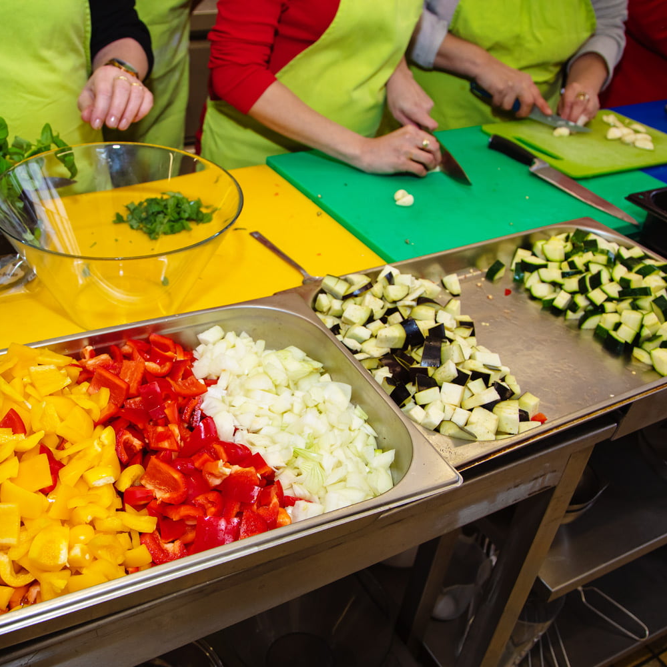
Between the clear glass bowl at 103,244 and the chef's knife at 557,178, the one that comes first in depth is the clear glass bowl.
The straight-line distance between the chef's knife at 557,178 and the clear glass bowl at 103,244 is 0.637 m.
